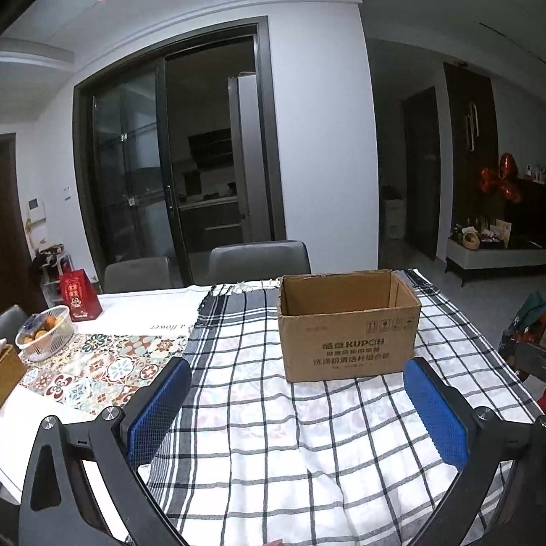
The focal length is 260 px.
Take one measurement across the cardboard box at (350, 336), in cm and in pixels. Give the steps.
Actual span ≈ 20.5 cm
Edges: (347, 273), (353, 377)
Span in pixels = sqrt((353 - 347)^2 + (377 - 273)^2) = 104 px
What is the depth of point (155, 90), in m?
1.196
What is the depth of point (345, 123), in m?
1.300
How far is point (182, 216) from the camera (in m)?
3.394
